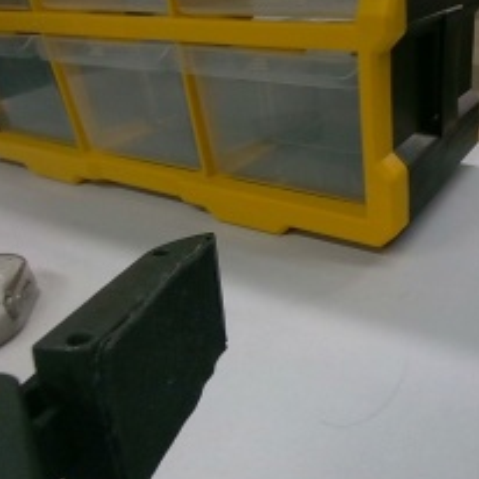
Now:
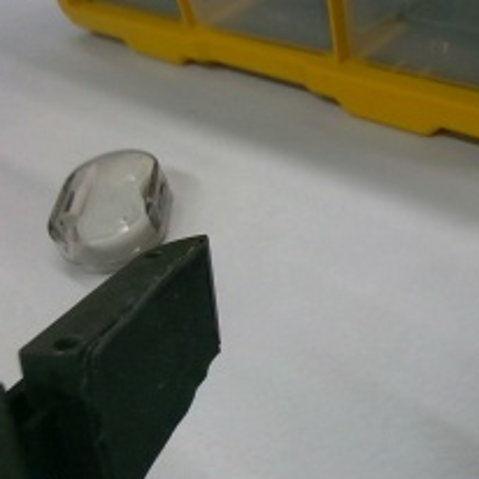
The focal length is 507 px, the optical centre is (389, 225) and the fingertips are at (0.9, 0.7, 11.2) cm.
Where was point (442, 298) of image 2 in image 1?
[262, 362]
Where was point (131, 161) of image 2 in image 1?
[0, 262]
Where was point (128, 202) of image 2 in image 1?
out of view
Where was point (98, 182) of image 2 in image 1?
out of view
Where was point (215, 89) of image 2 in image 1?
[103, 203]
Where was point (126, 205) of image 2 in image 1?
out of view
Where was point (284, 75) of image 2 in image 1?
[162, 189]
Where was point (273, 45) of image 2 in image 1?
[155, 164]
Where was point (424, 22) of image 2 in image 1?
[292, 144]
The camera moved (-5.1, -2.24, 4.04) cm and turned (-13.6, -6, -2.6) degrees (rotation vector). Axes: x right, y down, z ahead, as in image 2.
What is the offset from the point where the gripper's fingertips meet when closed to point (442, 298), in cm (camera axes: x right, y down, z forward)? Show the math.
Match in image 1: (262, 362)
Lens distortion: small
Corrected for the turn = (262, 362) rotated by (13.6, 6, 2.6) degrees = (318, 233)
Disparity in x = 318 - 442 = -124 px
Pixels from centre = 318 - 389 = -71 px
Depth = (focal length × move right - pixels from centre × move ahead) / disparity = (507 × (-5.1) - (-71) × 4.04) / (-124) = (-2585.7 - (-286.84)) / (-124) = -2298.86 / (-124) = 18.5 cm
Right of the camera = (x - centre x) × depth / focal length = (442 - 389) × 18.5 / 507 = 1.9 cm
Down from the camera = (y - centre y) × depth / focal length = (298 - 225) × 18.5 / 507 = 2.7 cm
From the fingertips = (right, down, depth) - fingertips = (1.9, 2.7, 18.5) - (0.9, 0.7, 11.2) = (1.0, 2.0, 7.3) cm
Between the fingers? no
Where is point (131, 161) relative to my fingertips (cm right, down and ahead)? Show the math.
Match in image 1: (0, 262)
Lens distortion: small
Corrected for the turn = (0, 262) rotated by (13.6, 6, 2.6) degrees = (75, 127)
Disparity in x = 75 - 131 = -56 px
Pixels from centre = 75 - 389 = -314 px
Depth = (focal length × move right - pixels from centre × move ahead) / disparity = (507 × (-5.1) - (-314) × 4.04) / (-56) = (-2585.7 - (-1268.56)) / (-56) = -1317.14 / (-56) = 23.5 cm
Right of the camera = (x - centre x) × depth / focal length = (131 - 389) × 23.5 / 507 = -12.0 cm
Down from the camera = (y - centre y) × depth / focal length = (161 - 225) × 23.5 / 507 = -3.0 cm
From the fingertips = (right, down, depth) - fingertips = (-12.0, -3.0, 23.5) - (0.9, 0.7, 11.2) = (-12.9, -3.7, 12.3) cm
Between the fingers? no
